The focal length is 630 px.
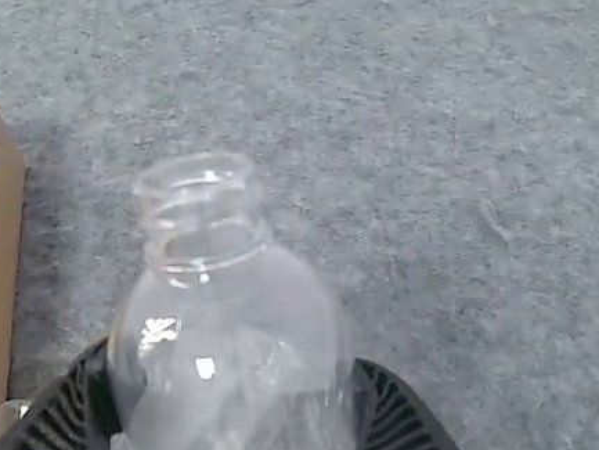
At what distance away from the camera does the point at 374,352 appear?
27.2 cm

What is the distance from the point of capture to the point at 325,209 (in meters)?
0.310

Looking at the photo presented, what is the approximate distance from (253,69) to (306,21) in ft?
0.161

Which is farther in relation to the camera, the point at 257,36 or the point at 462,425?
the point at 257,36

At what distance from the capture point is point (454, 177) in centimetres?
32.2

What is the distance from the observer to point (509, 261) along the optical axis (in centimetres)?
29.7

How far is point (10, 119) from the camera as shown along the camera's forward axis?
0.342 meters

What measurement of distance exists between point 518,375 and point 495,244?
0.063 meters

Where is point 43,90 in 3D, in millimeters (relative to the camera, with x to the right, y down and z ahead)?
(-147, -77, 354)

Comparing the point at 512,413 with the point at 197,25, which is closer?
the point at 512,413

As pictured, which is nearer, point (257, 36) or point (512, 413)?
point (512, 413)

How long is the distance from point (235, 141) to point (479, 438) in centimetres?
18.5

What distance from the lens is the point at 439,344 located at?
274 mm

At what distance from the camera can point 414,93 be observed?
1.158 ft

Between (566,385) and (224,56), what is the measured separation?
0.247 m

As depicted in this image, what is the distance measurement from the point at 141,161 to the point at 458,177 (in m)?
0.162

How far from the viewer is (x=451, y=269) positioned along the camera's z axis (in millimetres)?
294

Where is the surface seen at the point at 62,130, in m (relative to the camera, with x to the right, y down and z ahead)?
(-0.130, -0.052, 0.337)

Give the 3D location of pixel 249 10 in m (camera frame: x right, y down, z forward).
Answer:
(-0.031, -0.130, 0.389)

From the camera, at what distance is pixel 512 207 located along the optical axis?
314 mm

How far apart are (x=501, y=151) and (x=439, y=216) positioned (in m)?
0.052
